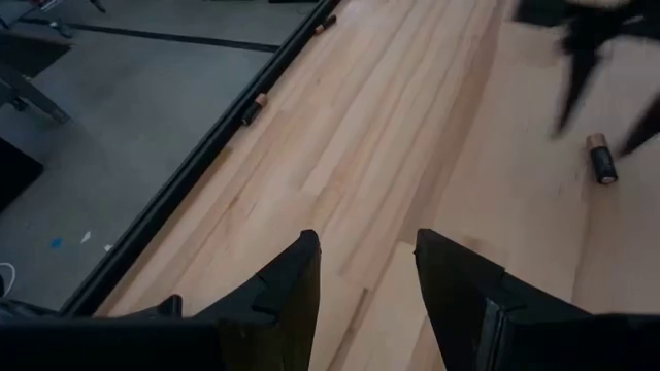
- What distance separates the point at x=107, y=77 from the camera? I need it in m. Just the number.
= 2.39
- So how far away from us is the point at x=357, y=92 in this picture? I need it in m. Just the number.
= 0.43
- The point at x=28, y=263 or the point at x=96, y=114: which one is farther away from the camera?
= point at x=96, y=114
- Between the point at x=101, y=249 and the point at x=290, y=186, which is further from where the shot was taken?
= point at x=101, y=249
- How much is the distance from the point at x=28, y=263 to the point at x=474, y=264? I need it in m. Just the number.
= 2.08
- Quick check: how far is the point at x=357, y=92 from the point at x=96, y=114? I need it in m. Just the number.
= 2.34
- I'd like to know the distance between the point at x=101, y=249 and the point at x=107, y=77. I need it in m. Just the number.
= 1.52
